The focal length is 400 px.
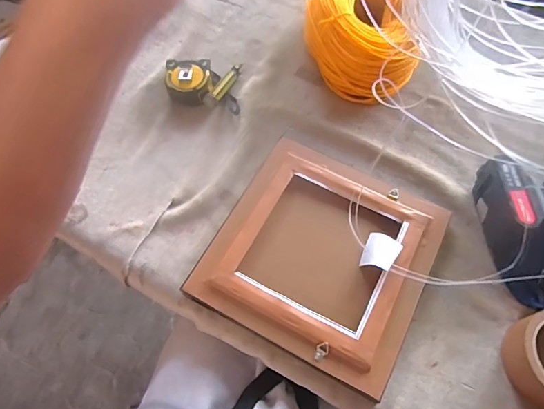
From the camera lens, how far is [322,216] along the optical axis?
51.4 centimetres

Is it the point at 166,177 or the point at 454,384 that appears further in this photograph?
the point at 166,177

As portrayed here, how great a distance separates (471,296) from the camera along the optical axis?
0.49 m

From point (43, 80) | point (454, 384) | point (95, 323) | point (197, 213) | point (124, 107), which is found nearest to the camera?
point (43, 80)

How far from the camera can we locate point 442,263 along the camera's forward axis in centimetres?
50.6

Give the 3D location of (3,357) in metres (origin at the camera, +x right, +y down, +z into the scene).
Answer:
(-0.782, 0.446, 1.179)

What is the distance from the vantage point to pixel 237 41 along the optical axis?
0.66 meters

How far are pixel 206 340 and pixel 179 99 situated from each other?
0.34 metres

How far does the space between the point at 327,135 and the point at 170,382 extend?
1.253 feet

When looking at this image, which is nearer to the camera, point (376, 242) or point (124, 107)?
point (376, 242)

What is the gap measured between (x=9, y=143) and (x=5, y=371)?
1.27 m

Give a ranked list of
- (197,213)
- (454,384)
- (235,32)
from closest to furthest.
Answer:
(454,384), (197,213), (235,32)

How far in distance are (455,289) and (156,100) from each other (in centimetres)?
49.2

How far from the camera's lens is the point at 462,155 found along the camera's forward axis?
57.1 cm

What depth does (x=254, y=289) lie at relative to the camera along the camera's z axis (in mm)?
462

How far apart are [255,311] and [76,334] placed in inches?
37.82

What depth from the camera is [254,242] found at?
19.21 inches

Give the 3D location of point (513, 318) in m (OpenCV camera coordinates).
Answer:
(0.285, 0.134, 0.470)

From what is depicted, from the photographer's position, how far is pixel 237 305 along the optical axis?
1.516 ft

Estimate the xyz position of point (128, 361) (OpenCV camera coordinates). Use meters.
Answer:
(-0.411, 0.451, 1.157)

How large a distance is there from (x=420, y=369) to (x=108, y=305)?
101.3 cm

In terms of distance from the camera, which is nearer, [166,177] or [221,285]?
[221,285]

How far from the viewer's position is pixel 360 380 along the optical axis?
1.409 feet
